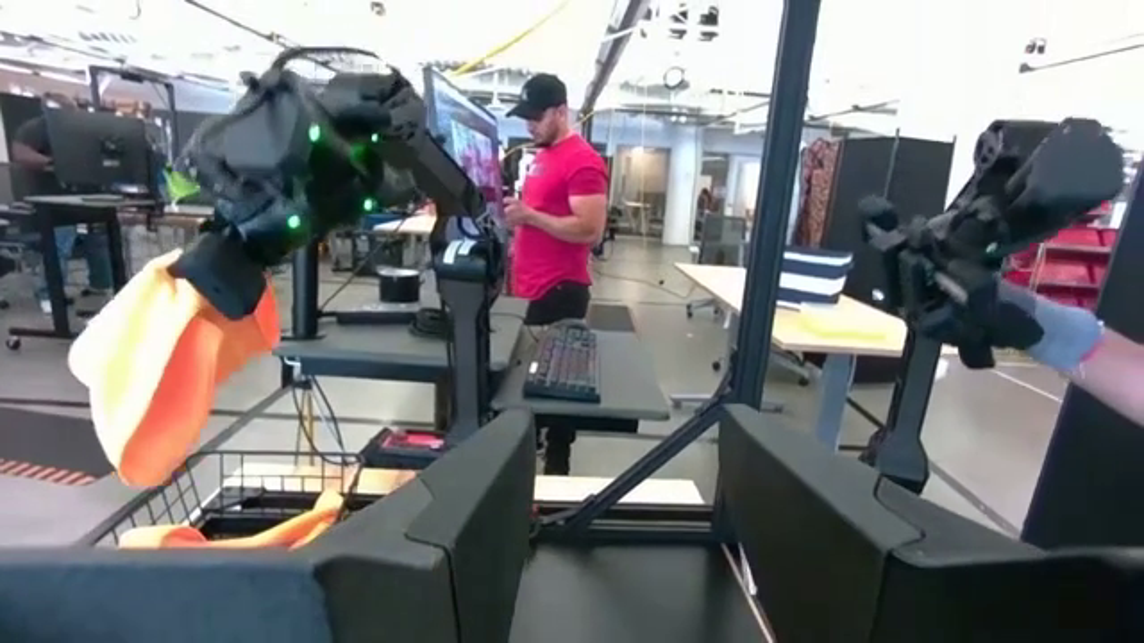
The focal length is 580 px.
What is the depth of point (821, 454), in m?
0.082
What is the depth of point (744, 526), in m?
0.094
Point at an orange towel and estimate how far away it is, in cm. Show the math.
Position in the image: (161, 349)
Edge pixels: (103, 310), (213, 397)
Span in the image = √((213 − 103)² + (397 − 310)²) = 140 px
Physical span ≈ 11.2 cm
Depth = focal length × physical span ÷ span in the image = 580 × 11.2 ÷ 140 = 46.4 cm
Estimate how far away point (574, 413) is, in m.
1.148
